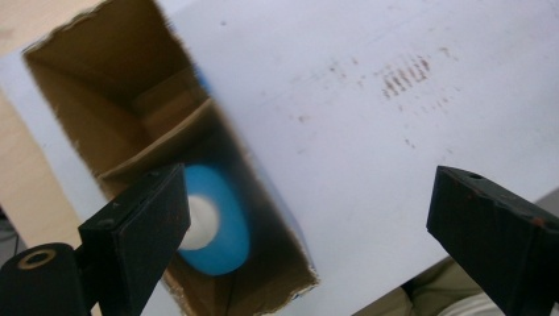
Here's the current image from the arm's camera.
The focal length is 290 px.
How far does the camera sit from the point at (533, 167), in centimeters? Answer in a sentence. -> From the lens, the point at (533, 167) is about 38.9 cm away.
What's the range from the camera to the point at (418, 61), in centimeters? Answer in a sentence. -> Judging by eye, the point at (418, 61) is 37.6 cm from the camera.
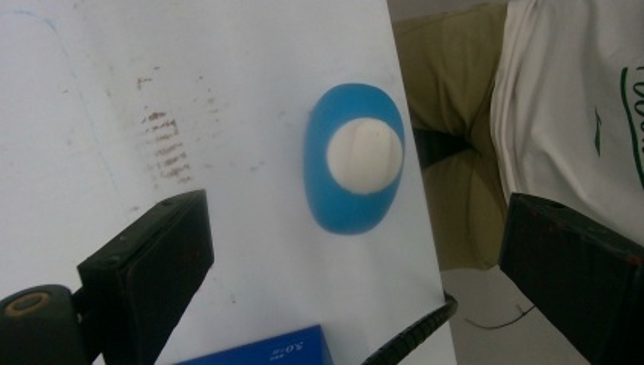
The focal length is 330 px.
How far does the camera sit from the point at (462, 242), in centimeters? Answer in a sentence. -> From the lens, the point at (462, 242) is about 49.8 cm away.
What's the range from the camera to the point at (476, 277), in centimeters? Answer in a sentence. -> Judging by eye, the point at (476, 277) is 107.5 cm from the camera.
